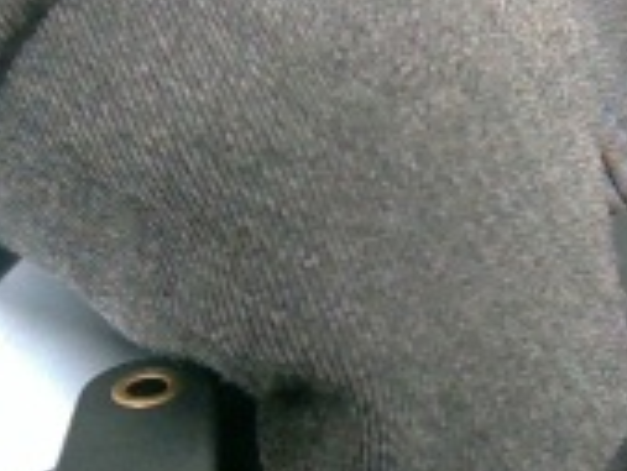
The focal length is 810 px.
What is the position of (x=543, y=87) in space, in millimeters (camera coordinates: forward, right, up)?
(75, 21, 14)

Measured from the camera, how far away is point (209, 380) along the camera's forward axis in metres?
0.075

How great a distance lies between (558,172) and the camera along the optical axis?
7.4 centimetres

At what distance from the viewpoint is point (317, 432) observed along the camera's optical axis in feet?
0.231

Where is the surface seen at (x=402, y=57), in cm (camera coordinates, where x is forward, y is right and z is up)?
(7.0, 0.8, 1.5)

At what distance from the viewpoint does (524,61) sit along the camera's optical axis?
0.242 ft

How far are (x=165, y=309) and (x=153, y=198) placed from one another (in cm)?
1.0

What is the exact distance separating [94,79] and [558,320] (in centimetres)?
4.6

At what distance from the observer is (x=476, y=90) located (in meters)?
0.071

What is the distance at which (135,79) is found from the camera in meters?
0.069

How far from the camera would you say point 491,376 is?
71 millimetres

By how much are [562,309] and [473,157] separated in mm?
16

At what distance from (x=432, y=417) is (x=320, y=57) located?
32 mm

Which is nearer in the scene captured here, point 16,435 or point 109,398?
point 109,398

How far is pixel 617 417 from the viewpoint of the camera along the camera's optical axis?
73 mm

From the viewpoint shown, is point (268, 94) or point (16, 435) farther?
point (16, 435)

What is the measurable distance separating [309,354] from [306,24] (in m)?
0.028

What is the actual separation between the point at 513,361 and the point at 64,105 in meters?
0.045

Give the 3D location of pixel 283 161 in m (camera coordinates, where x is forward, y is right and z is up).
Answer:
(0.068, -0.002, 0.006)

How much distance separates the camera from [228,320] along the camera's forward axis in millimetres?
71
